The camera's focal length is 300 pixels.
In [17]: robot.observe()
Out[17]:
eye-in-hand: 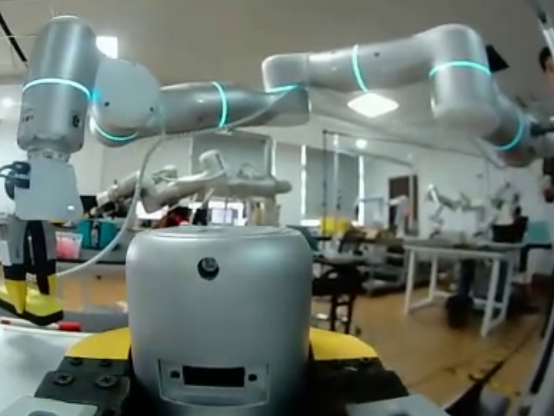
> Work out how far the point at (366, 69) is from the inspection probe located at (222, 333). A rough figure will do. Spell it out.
two feet
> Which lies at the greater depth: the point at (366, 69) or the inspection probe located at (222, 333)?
the point at (366, 69)
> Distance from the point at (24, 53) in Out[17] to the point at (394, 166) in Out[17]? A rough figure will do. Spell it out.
nineteen feet
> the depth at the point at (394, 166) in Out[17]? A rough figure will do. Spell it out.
seventeen feet
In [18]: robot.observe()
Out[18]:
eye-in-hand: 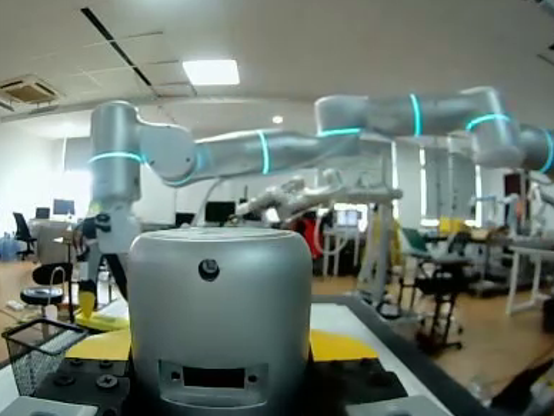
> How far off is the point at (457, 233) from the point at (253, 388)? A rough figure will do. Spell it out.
eleven feet
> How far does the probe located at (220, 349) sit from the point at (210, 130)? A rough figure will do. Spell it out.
seventeen feet
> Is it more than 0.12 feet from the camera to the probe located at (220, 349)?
yes
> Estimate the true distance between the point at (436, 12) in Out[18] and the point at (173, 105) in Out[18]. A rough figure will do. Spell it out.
twelve feet
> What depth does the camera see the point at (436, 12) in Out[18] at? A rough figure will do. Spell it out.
six feet
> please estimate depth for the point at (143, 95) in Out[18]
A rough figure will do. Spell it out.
twelve feet
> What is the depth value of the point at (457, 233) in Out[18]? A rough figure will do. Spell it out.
nine feet
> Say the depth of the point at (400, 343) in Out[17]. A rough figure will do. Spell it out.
seven feet
